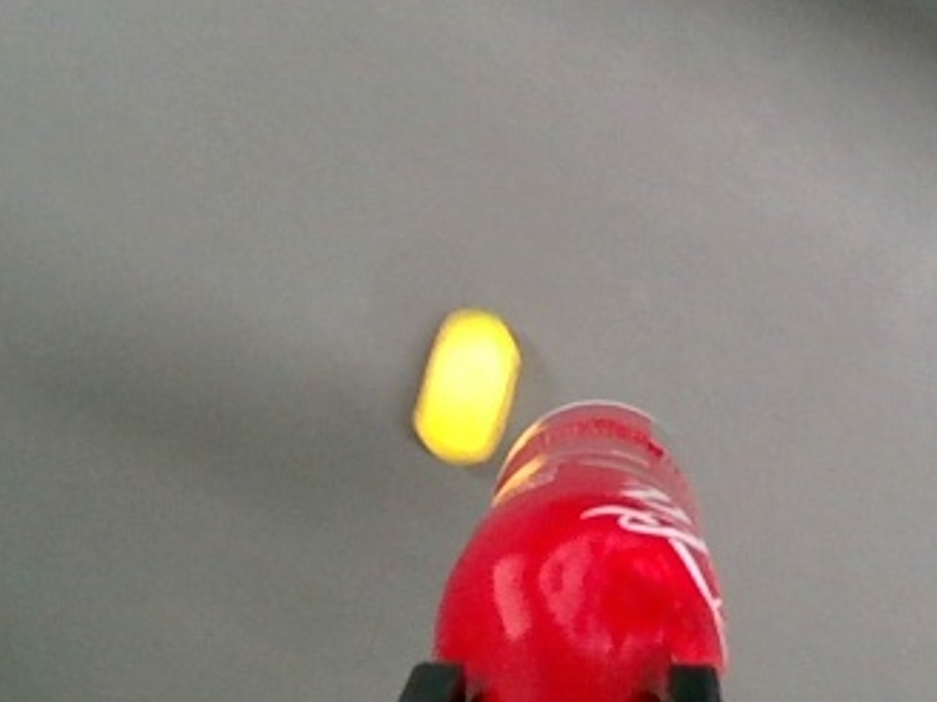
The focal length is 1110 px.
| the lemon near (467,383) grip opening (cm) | 4.9 |
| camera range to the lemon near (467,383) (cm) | 56.9 |
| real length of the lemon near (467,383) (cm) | 8.1 |
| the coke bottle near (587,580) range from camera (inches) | 6.1 |
